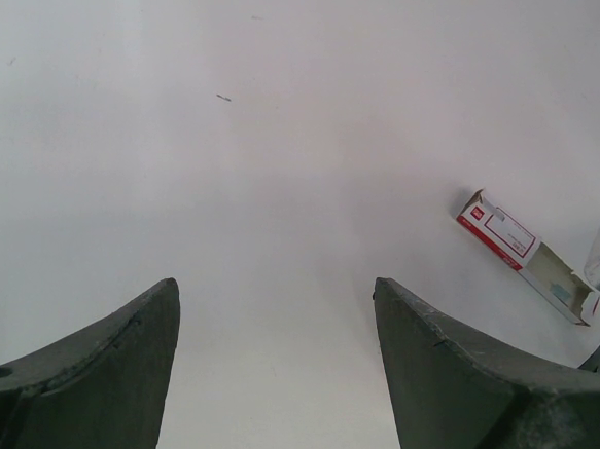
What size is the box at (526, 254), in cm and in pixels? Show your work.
Actual size ≈ 14.0 cm
Edge pixels: (468, 202), (592, 314)
Apparent size = √((592 − 468)² + (314 − 202)²) = 167 px
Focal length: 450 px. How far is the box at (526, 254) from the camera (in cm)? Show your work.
Distance = focal length × actual size / apparent size = 450 × 14.0 / 167 = 37.7 cm
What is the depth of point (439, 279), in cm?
35.1
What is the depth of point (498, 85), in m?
0.494
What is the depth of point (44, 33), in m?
0.351
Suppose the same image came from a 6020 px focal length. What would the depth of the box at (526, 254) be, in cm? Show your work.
Distance = focal length × actual size / apparent size = 6020 × 14.0 / 167 = 504.7 cm
